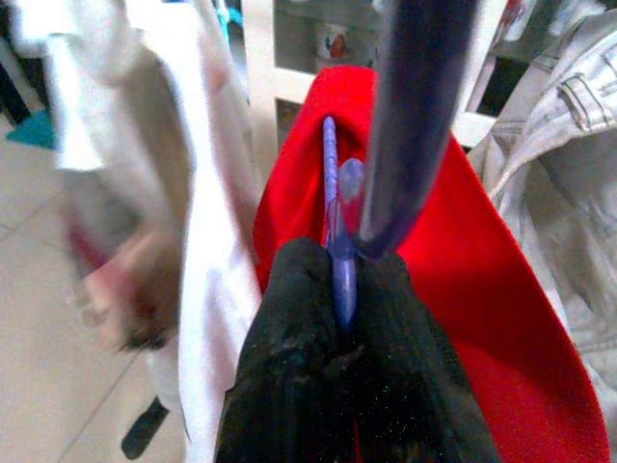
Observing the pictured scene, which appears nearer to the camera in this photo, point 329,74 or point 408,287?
point 408,287

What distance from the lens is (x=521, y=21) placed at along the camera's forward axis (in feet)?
2.122

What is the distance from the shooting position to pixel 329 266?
3.03 inches

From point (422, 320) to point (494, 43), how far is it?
2.294 feet

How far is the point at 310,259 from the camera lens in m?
0.076

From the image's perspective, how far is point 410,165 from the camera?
0.156ft

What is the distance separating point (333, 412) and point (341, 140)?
3.99 inches

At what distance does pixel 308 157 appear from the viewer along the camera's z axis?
14.0cm

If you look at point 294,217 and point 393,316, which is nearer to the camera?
point 393,316

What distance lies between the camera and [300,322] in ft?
0.203

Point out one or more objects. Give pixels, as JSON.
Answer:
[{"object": "purple hanger", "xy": [337, 232]}]

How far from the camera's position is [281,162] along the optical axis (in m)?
0.146

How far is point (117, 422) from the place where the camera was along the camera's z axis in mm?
758

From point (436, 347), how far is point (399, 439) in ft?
0.047

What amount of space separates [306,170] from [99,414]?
0.845 m

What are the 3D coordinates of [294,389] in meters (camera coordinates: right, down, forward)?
(-0.002, 0.022, 0.053)

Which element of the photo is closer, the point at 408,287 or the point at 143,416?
the point at 408,287

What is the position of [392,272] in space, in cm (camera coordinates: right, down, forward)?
(1.6, 0.9, 7.4)
